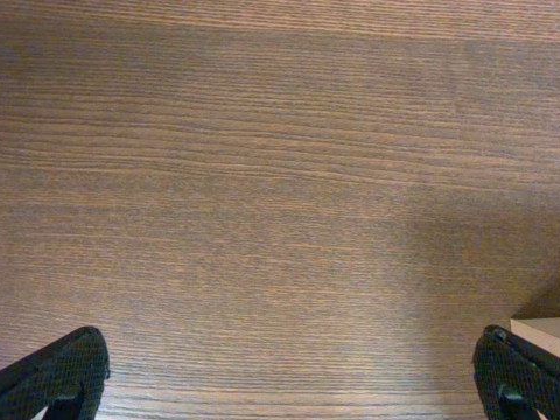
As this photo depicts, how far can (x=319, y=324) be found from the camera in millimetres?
250

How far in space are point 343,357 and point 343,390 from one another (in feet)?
0.07

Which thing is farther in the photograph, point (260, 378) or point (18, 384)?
point (260, 378)

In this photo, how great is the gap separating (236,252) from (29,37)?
210mm

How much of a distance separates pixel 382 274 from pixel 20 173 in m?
0.26

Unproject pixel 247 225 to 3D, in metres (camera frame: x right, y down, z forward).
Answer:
(-0.021, 0.011, 0.256)

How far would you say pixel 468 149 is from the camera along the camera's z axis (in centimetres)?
25.2

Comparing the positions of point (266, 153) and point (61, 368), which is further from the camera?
point (266, 153)

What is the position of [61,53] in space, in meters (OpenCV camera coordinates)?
(-0.153, -0.110, 0.270)

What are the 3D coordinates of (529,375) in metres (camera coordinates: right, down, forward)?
(0.049, 0.033, 0.072)

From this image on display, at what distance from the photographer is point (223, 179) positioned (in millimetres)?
259

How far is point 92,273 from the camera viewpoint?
25.9 centimetres

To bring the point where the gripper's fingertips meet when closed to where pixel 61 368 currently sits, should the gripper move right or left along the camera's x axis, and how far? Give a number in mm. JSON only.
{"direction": "left", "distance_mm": 48}

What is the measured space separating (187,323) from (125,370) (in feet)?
0.17

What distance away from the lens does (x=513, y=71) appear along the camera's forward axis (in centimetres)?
25.4

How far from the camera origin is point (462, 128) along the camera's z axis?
0.832 ft

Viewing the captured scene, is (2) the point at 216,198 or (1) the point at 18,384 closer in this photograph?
(1) the point at 18,384

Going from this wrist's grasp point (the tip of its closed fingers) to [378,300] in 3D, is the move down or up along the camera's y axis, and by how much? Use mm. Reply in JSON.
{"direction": "down", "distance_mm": 26}

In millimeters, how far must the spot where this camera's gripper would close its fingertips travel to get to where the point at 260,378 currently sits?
173

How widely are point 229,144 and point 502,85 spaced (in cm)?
19.3

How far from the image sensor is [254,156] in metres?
0.26

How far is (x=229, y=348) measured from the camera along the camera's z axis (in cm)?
25.1

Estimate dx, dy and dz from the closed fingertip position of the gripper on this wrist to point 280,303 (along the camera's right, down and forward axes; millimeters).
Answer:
(-2, 28, 157)

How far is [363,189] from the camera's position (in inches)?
10.00

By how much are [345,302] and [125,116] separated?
7.75 inches
